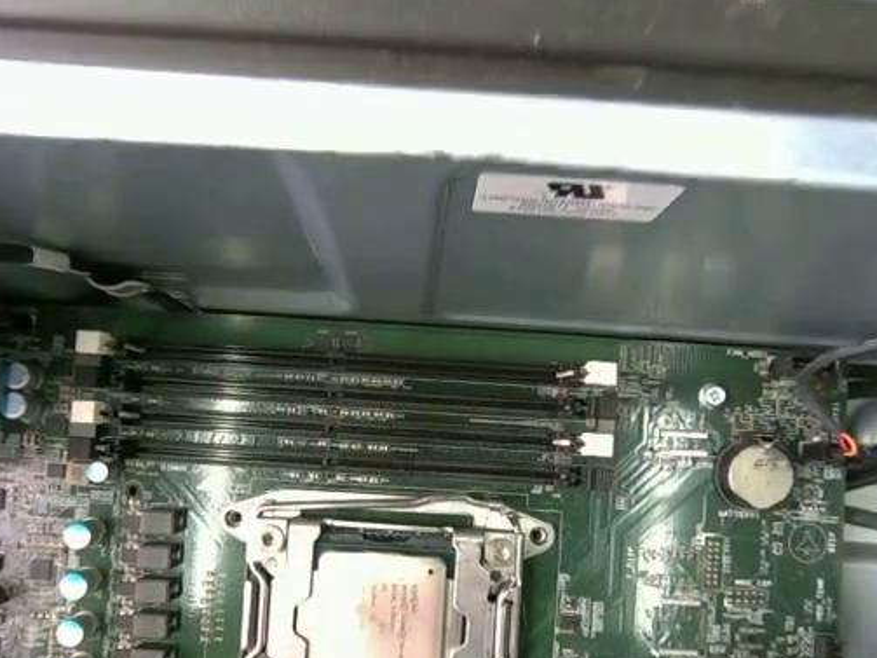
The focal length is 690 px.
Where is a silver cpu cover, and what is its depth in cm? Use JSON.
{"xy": [373, 618], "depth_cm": 20.5}
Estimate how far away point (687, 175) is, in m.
0.068
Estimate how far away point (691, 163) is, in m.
0.067
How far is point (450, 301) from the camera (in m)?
0.184
